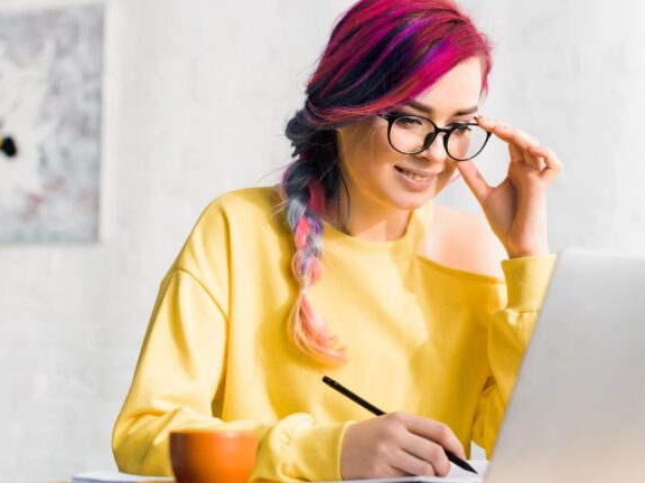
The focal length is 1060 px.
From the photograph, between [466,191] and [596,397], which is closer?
[596,397]

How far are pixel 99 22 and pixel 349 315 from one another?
213 cm

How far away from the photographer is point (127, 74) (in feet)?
10.9

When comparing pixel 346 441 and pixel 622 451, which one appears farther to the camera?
pixel 346 441

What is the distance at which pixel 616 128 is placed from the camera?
2792 mm

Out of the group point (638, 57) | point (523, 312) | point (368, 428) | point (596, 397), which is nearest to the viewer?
point (596, 397)

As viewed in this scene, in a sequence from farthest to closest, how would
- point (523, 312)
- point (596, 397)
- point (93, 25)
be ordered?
point (93, 25) > point (523, 312) > point (596, 397)

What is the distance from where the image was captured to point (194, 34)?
3244mm

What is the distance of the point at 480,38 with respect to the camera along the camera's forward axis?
1441 mm

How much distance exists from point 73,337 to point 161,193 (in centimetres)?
54

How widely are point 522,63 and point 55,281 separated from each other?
5.22ft

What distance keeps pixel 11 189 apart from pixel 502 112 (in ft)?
5.25

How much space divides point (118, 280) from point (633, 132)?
1.58 m

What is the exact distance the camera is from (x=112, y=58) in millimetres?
3316

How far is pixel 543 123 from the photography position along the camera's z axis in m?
2.83

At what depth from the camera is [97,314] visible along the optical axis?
3283 millimetres

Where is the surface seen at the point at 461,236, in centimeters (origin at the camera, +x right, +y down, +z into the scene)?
(21, -1, 161)

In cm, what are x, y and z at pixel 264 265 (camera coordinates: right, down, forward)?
(-8, 3, 151)

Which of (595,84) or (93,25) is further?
(93,25)

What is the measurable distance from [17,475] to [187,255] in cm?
210

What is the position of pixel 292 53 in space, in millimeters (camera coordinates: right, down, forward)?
(-88, -559, 3128)

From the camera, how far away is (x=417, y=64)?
4.50 ft

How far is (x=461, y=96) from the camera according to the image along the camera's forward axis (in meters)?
1.39
